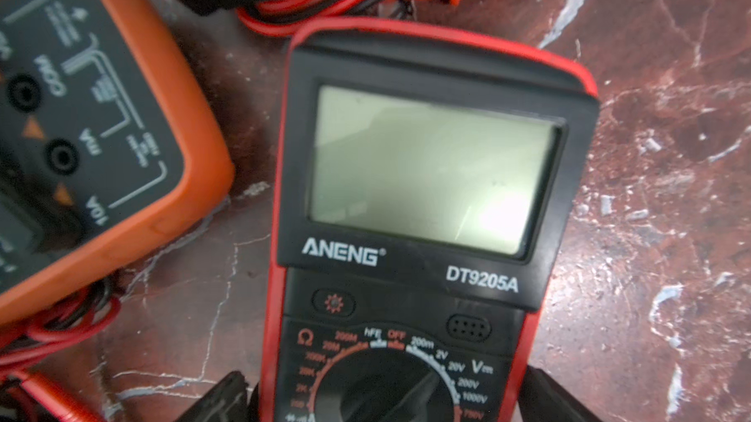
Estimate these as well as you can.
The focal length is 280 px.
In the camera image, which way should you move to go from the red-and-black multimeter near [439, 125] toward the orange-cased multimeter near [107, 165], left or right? left
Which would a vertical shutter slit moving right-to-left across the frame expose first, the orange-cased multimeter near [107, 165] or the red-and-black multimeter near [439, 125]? the red-and-black multimeter
